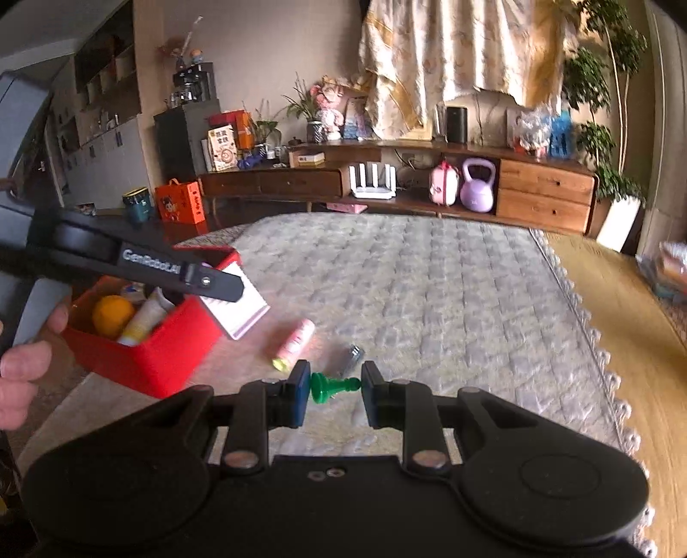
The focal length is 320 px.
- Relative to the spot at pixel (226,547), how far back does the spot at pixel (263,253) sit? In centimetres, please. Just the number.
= 45.1
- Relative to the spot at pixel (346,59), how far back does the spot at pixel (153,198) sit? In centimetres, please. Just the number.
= 88.1
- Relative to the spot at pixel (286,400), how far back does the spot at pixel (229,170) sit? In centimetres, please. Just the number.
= 194.6
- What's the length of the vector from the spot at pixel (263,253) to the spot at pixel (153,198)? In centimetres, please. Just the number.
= 263.8
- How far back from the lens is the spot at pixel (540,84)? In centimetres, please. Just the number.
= 113.3
